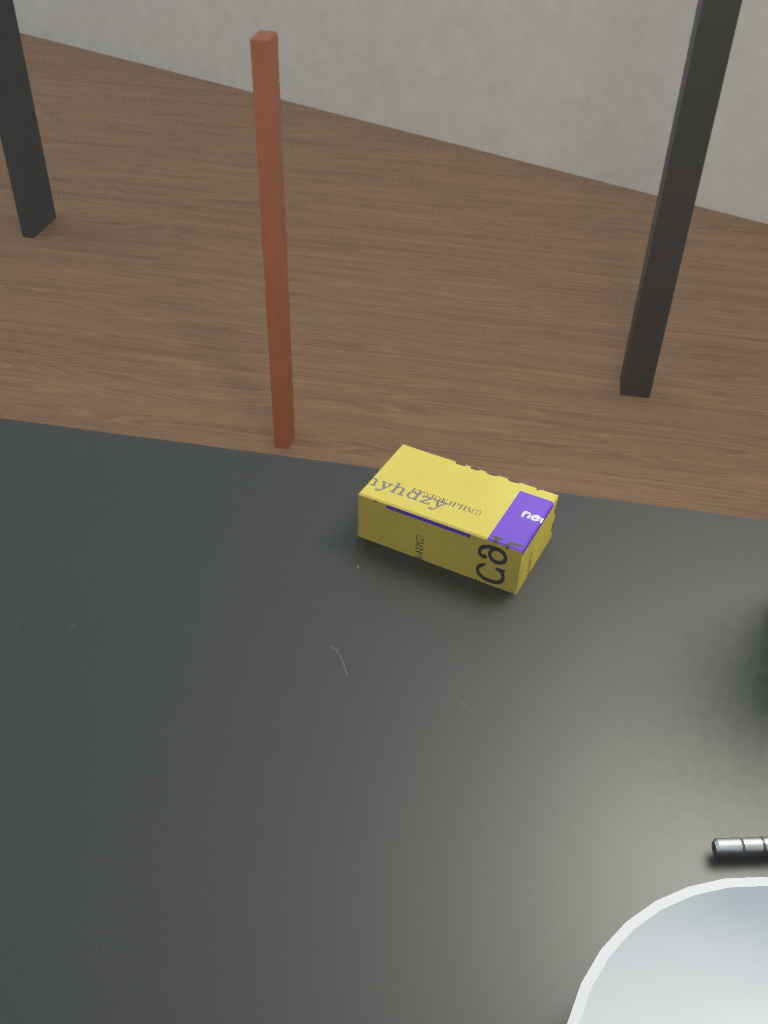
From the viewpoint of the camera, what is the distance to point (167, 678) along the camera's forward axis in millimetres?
403

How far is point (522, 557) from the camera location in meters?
0.431

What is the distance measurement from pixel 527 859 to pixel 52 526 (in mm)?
275

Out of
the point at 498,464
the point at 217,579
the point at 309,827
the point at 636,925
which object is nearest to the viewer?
the point at 636,925

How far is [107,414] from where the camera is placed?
2.179 meters

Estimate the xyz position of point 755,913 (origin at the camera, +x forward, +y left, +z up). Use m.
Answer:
(0.307, -0.117, -0.127)

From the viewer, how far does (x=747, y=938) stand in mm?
306

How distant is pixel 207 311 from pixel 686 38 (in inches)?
66.32

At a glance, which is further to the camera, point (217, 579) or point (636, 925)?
point (217, 579)

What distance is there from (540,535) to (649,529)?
6.7 centimetres

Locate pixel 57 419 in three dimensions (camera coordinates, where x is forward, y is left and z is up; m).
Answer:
(2.160, 0.724, 0.205)

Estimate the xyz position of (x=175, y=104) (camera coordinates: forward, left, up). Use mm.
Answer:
(3843, 823, 1609)

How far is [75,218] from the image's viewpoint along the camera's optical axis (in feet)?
9.803

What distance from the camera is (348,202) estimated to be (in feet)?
10.275

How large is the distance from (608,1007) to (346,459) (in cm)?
181.0

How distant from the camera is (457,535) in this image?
0.441 m

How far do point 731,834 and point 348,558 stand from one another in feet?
0.666

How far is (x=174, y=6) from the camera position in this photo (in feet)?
13.083

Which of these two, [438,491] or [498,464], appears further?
[498,464]

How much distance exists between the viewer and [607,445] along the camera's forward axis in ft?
6.994

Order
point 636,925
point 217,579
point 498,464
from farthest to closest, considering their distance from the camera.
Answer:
point 498,464, point 217,579, point 636,925

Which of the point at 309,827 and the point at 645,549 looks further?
the point at 645,549

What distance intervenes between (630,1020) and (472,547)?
0.206 metres
